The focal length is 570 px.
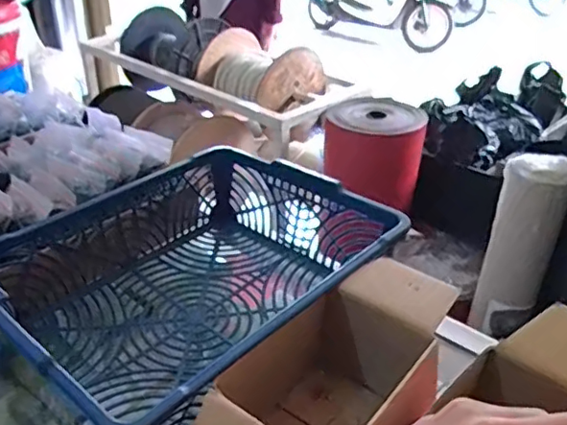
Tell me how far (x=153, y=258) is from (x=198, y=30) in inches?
56.45

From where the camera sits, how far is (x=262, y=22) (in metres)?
2.801

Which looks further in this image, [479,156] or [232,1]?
[232,1]

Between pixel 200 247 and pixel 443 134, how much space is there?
1.210 m

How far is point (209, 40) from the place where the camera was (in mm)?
1815

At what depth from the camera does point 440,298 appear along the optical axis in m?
0.393

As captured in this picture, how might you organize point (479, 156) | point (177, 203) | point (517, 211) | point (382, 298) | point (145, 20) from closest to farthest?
point (382, 298) < point (177, 203) < point (517, 211) < point (479, 156) < point (145, 20)

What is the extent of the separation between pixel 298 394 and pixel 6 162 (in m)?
0.429

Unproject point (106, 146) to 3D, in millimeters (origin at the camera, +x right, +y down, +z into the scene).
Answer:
(-197, -74, 614)

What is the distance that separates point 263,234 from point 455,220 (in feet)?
3.981

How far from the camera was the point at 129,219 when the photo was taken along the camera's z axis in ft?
1.730

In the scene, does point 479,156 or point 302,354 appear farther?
point 479,156

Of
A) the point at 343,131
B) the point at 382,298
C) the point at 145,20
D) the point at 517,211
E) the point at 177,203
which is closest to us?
the point at 382,298

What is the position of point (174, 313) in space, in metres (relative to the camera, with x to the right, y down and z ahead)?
(-0.096, 0.088, 0.486)

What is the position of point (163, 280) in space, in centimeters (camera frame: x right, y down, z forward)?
(-11.4, 6.4, 52.5)

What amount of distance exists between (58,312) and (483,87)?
1.837m

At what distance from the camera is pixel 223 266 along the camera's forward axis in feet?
1.812

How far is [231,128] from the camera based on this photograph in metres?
1.814

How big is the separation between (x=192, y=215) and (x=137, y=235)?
7.1 centimetres

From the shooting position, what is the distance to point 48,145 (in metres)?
0.621

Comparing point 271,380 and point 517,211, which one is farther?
point 517,211

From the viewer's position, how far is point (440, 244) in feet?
5.350

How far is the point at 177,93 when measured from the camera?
1.812 m
